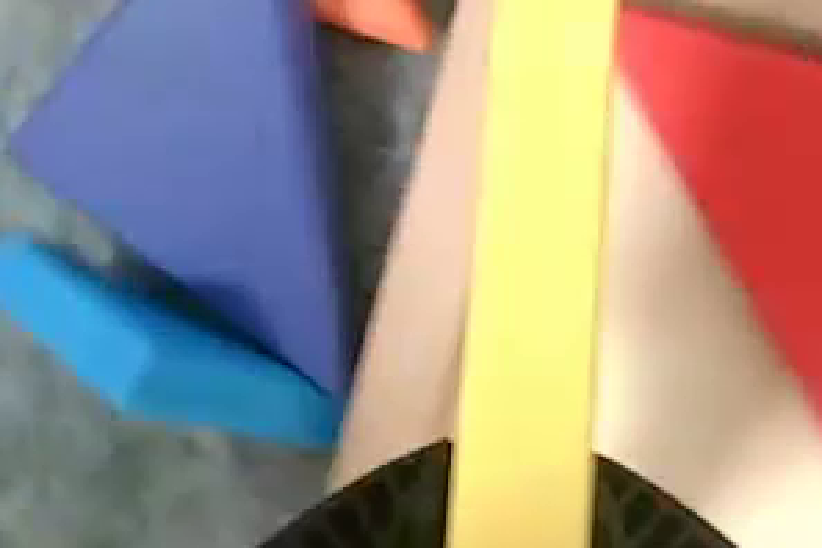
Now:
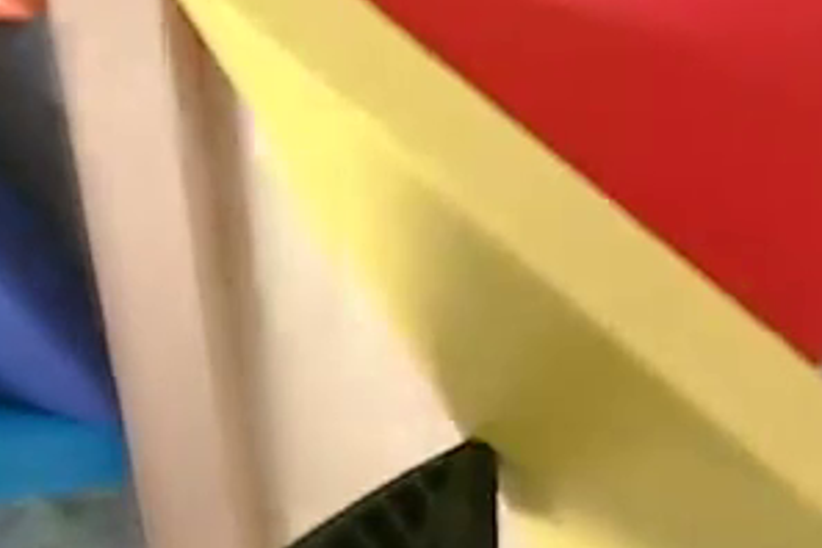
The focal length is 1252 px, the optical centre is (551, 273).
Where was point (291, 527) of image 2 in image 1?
hidden
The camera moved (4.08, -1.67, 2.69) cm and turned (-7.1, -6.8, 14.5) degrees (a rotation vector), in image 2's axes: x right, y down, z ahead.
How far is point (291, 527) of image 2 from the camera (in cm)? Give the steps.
In image 1: hidden, so can't triangulate
Depth ≈ 14.8 cm
